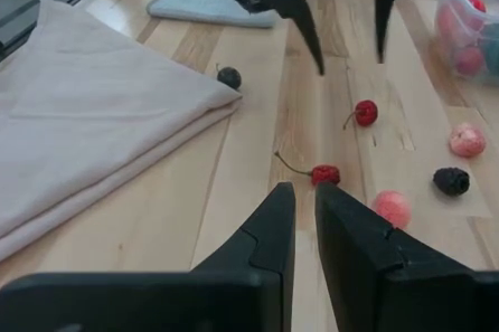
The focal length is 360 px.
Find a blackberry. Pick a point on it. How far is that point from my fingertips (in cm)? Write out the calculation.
Where the fingertips would meet: at (305, 194), depth ~ 10.9 cm
Blackberry: at (451, 181), depth ~ 28.2 cm
Forward = object depth - fingertip depth = 28.2 - 10.9 = 17.3 cm
Right of the fingertips ~ 13.1 cm
Down from the fingertips ~ 2.0 cm
Straight-line distance = sqrt(forward**2 + right**2 + down**2) = sqrt(17.3**2 + 13.1**2 + 2.0**2) = 21.8 cm
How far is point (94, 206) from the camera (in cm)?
26.2
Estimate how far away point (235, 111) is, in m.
0.357
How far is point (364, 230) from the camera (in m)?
0.073
